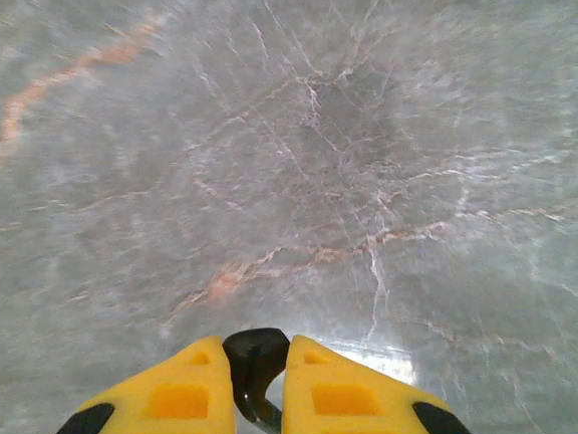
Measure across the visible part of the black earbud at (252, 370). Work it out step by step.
Real span ≈ 2.2 cm
Opposite edges: (248, 420), (257, 328)
Span in the image = √((257 - 248)² + (420 - 328)²) = 92 px
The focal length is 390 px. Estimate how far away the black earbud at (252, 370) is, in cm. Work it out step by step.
Distance = focal length × real span / span in the image = 390 × 2.2 / 92 = 9.3 cm
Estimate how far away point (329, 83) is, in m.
0.135
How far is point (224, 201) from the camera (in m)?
0.154
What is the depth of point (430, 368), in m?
0.154
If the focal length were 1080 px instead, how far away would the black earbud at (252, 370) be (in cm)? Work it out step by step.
Distance = focal length × real span / span in the image = 1080 × 2.2 / 92 = 25.8 cm
